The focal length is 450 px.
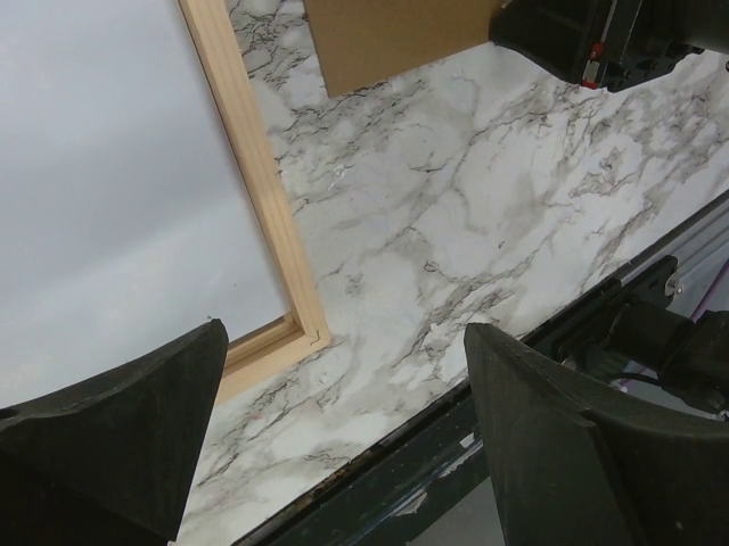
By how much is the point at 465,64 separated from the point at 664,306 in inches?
16.76

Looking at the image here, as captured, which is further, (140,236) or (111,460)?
(140,236)

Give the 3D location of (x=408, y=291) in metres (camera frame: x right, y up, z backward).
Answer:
(0.029, -0.009, -0.314)

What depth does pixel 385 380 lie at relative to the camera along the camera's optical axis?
0.33 meters

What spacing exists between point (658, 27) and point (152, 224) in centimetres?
24.1

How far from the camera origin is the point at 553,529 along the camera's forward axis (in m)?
0.08

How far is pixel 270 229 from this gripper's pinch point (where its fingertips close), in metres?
0.10

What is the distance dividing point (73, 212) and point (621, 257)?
46.3 centimetres

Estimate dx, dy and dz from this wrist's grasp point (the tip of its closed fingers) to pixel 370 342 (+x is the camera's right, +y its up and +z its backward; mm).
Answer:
(9, -27, -164)

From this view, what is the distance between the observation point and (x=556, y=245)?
38.4 centimetres

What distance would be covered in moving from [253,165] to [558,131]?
0.24m

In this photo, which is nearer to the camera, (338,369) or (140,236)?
(140,236)

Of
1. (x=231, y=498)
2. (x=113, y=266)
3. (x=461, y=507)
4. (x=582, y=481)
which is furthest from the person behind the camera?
(x=461, y=507)

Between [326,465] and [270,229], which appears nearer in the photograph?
[270,229]

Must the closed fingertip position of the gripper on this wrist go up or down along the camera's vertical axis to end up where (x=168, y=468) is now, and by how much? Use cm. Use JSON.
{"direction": "down", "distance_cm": 2.6}

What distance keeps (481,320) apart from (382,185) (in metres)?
0.16

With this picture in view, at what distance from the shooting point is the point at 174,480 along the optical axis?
4.26 inches

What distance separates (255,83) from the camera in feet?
0.70

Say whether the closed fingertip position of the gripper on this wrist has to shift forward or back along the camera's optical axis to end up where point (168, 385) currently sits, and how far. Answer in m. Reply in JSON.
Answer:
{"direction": "back", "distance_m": 0.045}

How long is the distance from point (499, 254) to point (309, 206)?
0.556ft

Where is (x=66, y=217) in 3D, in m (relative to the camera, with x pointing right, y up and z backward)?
(-0.132, 0.027, -0.194)

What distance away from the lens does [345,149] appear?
25.1 centimetres

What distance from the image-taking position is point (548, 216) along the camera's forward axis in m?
0.36

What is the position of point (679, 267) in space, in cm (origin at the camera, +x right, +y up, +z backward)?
(37.0, 1.3, -52.3)

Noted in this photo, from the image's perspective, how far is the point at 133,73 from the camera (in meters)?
0.19

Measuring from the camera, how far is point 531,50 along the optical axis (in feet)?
0.81

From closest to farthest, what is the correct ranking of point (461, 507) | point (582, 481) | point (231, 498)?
point (582, 481) → point (231, 498) → point (461, 507)
